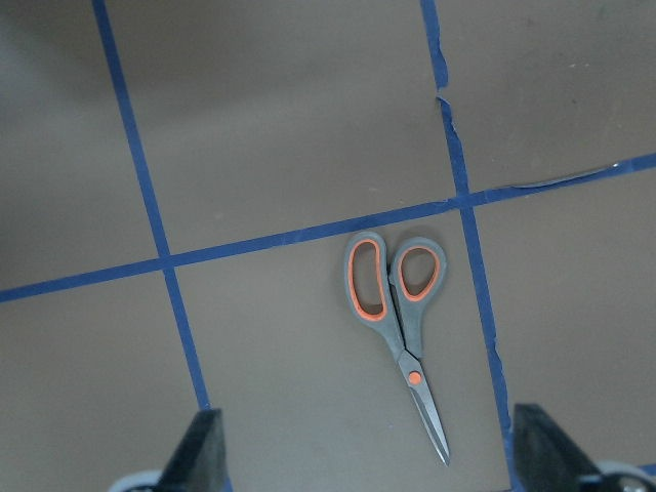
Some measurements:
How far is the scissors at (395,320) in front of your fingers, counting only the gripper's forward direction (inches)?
Still 8.0 inches.
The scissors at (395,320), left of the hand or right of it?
Pretty sure it's right.
